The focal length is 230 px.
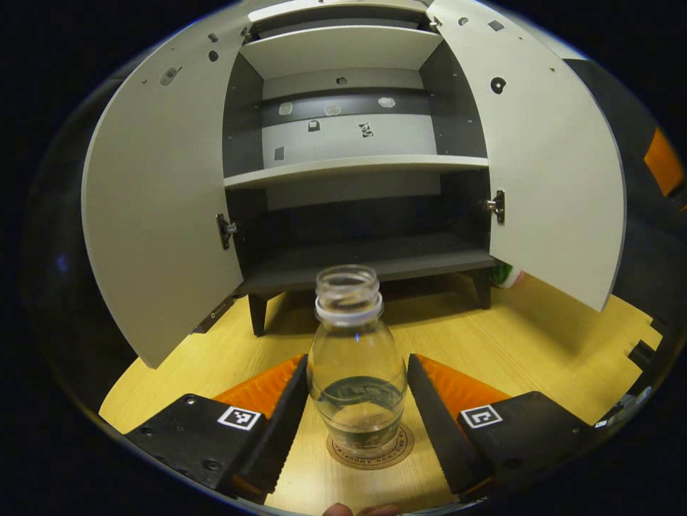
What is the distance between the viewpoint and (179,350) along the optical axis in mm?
370

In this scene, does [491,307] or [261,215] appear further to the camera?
[261,215]

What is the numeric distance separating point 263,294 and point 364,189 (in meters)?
0.38

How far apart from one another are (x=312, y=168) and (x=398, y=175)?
1.055ft

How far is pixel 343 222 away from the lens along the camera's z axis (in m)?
0.59

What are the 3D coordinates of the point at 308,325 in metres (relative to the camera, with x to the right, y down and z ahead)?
(-0.076, 0.161, 0.459)

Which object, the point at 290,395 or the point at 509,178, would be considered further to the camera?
the point at 509,178

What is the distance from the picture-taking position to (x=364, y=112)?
0.52 meters

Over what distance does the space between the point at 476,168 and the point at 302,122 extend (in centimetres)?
47.0

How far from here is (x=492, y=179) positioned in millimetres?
314

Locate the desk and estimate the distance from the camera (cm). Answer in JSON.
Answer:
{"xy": [531, 345], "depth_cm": 27.3}

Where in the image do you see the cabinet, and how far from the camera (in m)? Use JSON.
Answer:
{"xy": [352, 165], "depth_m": 0.314}

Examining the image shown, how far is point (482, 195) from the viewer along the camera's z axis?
361 mm

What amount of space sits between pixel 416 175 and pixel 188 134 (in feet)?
1.75

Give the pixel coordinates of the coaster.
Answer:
(370, 453)

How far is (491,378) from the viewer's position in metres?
0.24

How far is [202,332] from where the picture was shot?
0.44m

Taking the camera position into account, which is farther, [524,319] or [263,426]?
[524,319]

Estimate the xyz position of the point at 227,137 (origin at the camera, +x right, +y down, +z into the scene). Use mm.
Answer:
(-227, -261, 339)

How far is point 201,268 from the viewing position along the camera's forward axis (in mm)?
258
